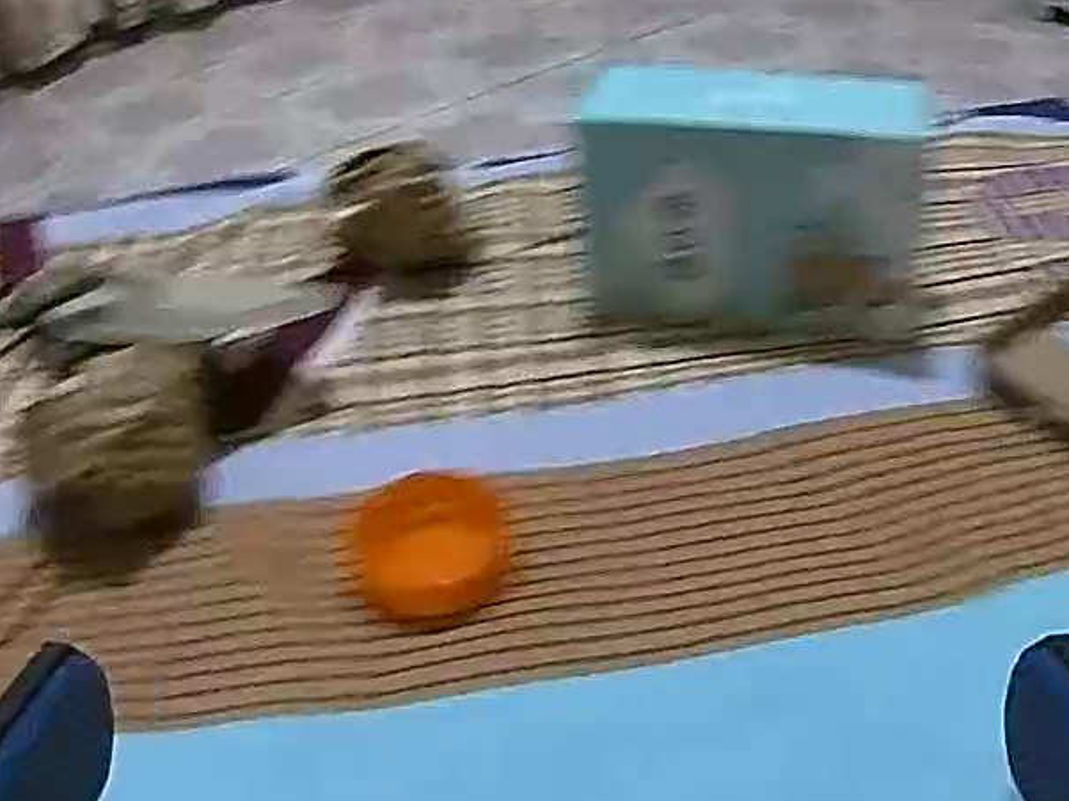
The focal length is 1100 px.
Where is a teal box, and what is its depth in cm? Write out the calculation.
Position in the image: (734, 198)
Opposite edges: (584, 190), (920, 211)
Size in pixels = √((920 - 584)² + (211 - 190)²) = 337 px
Physical size ≈ 10.2 cm
Depth = focal length · physical size / size in pixels = 1100 · 10.2 / 337 = 33.3 cm
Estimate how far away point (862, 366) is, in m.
0.323
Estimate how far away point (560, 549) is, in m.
0.267
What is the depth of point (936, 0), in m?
2.185
